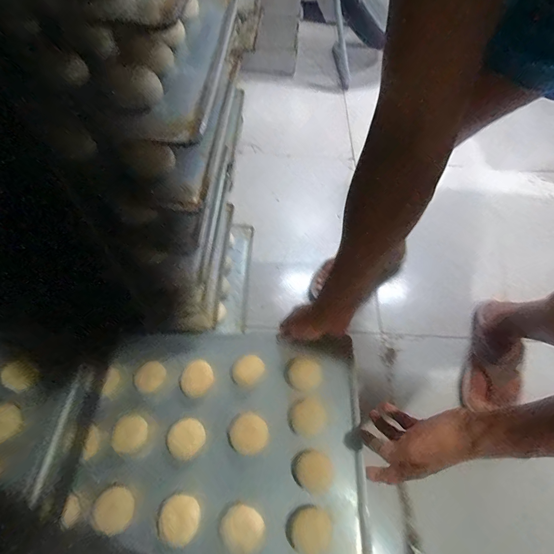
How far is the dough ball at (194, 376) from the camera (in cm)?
52.6
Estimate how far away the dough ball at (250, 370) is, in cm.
53.3
